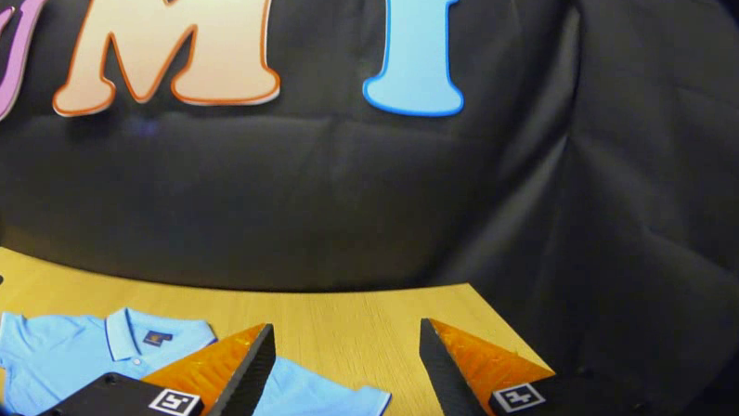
Depth reading at the spot at pixel (561, 130)?
1) 802 mm
2) 548 mm
3) 375 mm
=> 2) 548 mm
Is the separation between the spot at pixel (304, 327) and the camera under 200 mm?
1) No
2) Yes
=> 1) No
The spot at pixel (306, 175) and the spot at pixel (573, 180): which of them is farther from the lens?
1) the spot at pixel (306, 175)
2) the spot at pixel (573, 180)
=> 2) the spot at pixel (573, 180)
Tell me the distance from the viewpoint to the spot at pixel (478, 187).
1) 180 mm
2) 306 mm
3) 518 mm
4) 106 mm
=> 3) 518 mm
Say the depth of the spot at pixel (419, 145).
1) 440 mm
2) 652 mm
3) 201 mm
4) 297 mm
=> 1) 440 mm
